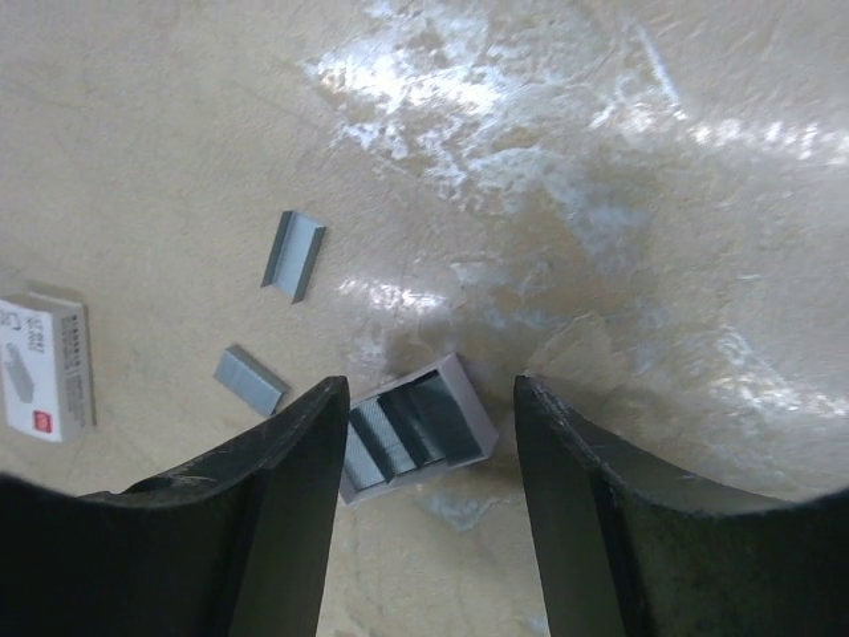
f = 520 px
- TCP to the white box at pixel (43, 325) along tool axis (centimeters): 4.0
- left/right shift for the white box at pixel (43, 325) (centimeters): 14.4 to the left
